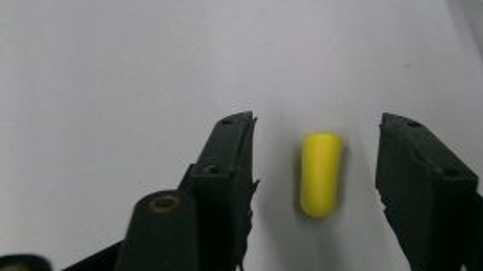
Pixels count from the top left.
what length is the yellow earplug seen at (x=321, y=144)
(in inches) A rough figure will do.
I'd say 1 inch.
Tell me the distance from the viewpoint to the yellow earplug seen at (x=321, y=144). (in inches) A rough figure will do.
Maybe 4 inches.
